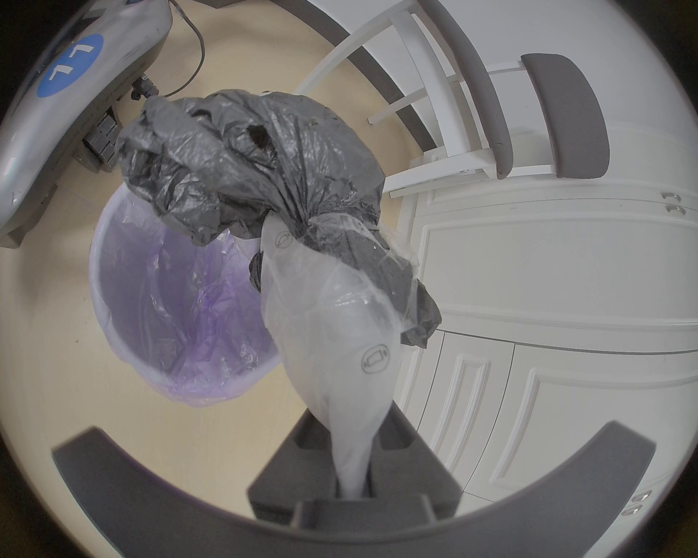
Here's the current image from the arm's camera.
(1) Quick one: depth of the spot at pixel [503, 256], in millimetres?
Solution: I'd estimate 422 millimetres.
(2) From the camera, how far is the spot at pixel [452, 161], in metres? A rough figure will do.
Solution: That's 0.24 metres.
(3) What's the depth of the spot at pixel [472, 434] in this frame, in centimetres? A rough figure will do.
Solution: Depth: 32 centimetres.
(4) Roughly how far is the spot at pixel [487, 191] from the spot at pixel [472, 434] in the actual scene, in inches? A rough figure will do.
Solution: It comes to 28 inches.
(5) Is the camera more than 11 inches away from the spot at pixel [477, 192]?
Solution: yes
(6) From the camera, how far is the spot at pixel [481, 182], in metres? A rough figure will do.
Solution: I'd estimate 0.52 metres.
